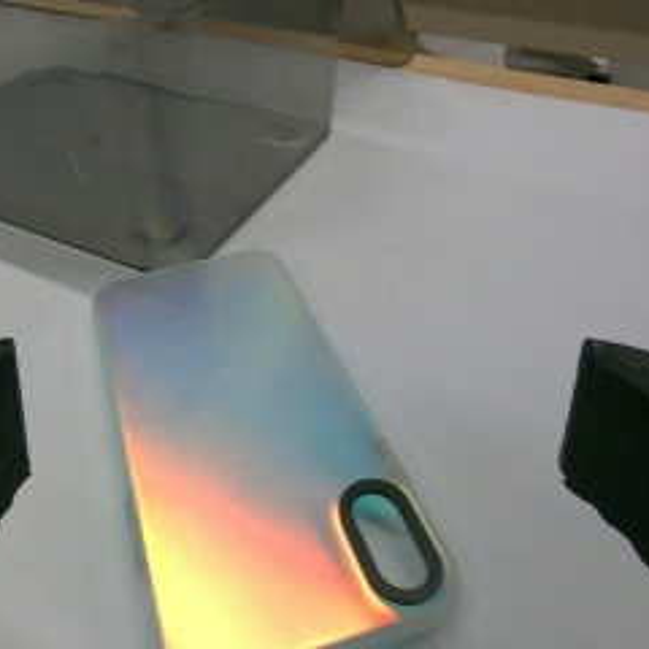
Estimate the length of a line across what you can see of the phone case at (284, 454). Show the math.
Actual span ≈ 7.5 cm
Edge pixels: (129, 493), (373, 432)
Span in the image = √((373 − 129)² + (493 − 432)²) = 252 px
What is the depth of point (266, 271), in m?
0.240
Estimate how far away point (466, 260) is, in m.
0.242
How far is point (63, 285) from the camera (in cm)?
23.8
